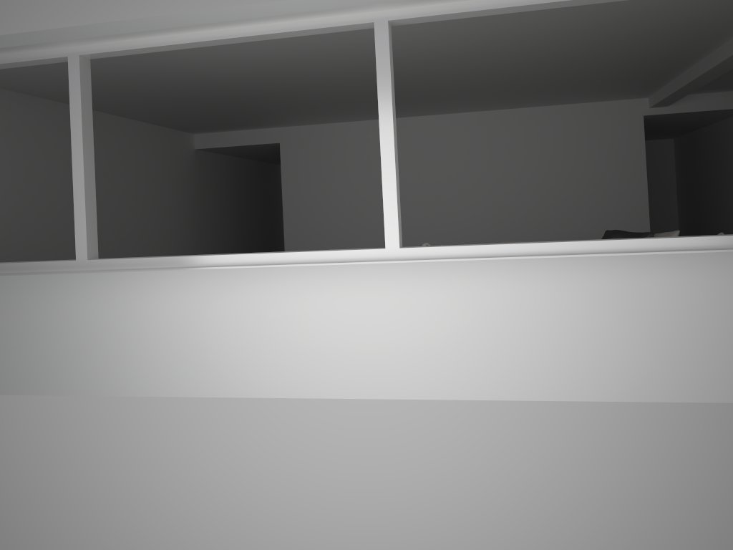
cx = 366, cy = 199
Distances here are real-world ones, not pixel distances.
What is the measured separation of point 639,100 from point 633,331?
590 centimetres

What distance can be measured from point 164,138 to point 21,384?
17.0 feet

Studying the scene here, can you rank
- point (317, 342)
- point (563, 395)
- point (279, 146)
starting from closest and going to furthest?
point (563, 395)
point (317, 342)
point (279, 146)

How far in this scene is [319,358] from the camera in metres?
3.91

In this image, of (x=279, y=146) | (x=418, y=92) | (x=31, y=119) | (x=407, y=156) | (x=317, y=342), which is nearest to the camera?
(x=317, y=342)

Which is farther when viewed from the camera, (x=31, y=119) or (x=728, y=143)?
(x=728, y=143)

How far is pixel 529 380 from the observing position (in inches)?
144

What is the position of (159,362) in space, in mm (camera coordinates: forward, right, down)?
(4131, -1358, 1066)

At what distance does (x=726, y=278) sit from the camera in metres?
3.45

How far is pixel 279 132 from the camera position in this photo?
9629 millimetres

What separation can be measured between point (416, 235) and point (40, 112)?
5094mm

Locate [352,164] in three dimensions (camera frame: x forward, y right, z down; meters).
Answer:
(9.39, -0.21, -0.52)

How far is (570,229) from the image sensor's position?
8753 millimetres

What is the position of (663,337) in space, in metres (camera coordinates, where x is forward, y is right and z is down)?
(3.51, 1.65, 0.77)

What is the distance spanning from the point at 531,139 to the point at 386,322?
573 cm

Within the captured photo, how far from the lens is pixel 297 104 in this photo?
770 centimetres

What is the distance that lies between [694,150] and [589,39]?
6.86 m

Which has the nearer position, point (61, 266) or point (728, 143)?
point (61, 266)

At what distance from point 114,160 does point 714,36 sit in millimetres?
6614

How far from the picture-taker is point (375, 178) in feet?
30.6

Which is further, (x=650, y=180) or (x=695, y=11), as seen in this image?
(x=650, y=180)

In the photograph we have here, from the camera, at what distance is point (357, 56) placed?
5.52m

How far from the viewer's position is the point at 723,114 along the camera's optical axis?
29.0 ft
